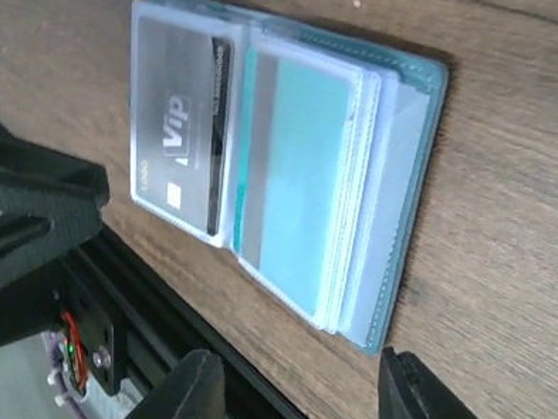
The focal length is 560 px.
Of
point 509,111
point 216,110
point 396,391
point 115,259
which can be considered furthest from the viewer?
point 115,259

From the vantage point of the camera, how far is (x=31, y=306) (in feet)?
1.300

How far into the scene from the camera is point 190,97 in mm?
225

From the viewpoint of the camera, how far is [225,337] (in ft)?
0.914

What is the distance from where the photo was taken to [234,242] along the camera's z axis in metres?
0.236

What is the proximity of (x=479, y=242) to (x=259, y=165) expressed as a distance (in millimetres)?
86

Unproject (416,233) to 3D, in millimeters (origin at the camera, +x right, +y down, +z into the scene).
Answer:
(44, 8, 176)

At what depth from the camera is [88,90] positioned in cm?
33.6

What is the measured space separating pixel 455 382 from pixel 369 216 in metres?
0.060

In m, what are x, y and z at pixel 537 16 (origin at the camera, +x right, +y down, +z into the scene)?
(0.064, -0.048, 0.133)

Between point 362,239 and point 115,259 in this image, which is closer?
point 362,239

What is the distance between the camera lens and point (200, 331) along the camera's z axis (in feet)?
0.988

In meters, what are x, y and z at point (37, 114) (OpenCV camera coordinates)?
(-0.180, -0.071, 0.413)

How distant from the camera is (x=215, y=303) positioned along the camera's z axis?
0.279m

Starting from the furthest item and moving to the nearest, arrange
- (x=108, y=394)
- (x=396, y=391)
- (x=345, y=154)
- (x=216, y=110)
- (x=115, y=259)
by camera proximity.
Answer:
(x=108, y=394) → (x=115, y=259) → (x=216, y=110) → (x=345, y=154) → (x=396, y=391)

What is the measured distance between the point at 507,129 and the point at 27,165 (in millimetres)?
160

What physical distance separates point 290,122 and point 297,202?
28mm

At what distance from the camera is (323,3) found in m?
0.184

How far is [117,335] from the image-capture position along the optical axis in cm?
36.3

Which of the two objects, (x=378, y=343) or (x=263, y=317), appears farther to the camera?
(x=263, y=317)

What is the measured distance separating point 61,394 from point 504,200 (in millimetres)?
437

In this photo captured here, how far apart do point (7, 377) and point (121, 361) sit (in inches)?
15.16

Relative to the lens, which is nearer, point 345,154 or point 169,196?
point 345,154
